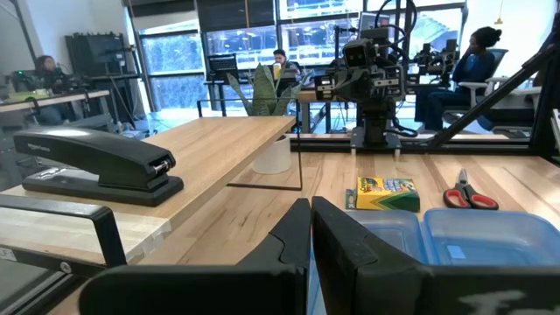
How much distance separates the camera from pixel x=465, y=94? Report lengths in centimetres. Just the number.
266.6
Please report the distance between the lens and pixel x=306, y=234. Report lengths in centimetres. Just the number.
7.4
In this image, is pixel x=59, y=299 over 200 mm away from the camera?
Yep
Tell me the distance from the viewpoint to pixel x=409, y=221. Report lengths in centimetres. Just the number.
39.0
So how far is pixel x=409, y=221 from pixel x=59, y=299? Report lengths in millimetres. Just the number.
445
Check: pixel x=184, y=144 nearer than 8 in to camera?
Nope
